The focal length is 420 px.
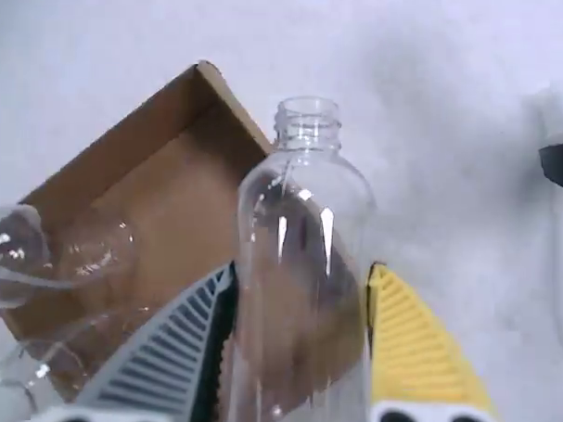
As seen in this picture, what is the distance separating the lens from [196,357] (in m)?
0.09

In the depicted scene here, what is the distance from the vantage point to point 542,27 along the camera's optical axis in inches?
9.73

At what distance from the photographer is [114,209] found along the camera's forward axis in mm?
262

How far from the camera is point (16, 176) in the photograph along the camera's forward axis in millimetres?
270

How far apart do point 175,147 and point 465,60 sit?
18.2 cm

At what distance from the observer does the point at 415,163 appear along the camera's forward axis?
0.809ft

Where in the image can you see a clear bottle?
(306, 222)

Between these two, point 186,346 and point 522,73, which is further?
point 522,73

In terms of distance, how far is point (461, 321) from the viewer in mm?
238

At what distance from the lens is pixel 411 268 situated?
9.56 inches

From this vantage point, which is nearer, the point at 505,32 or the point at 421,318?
the point at 421,318

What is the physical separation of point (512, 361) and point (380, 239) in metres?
0.10

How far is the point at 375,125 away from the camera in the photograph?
25.1cm

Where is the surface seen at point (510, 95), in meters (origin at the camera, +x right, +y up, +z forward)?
(0.134, 0.067, 0.245)

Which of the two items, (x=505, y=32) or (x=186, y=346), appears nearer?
(x=186, y=346)

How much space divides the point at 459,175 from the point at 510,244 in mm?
48

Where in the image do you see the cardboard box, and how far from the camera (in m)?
(163, 167), 0.263 m

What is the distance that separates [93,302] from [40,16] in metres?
0.19

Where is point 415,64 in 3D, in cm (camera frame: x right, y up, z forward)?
(8.0, 8.8, 25.1)
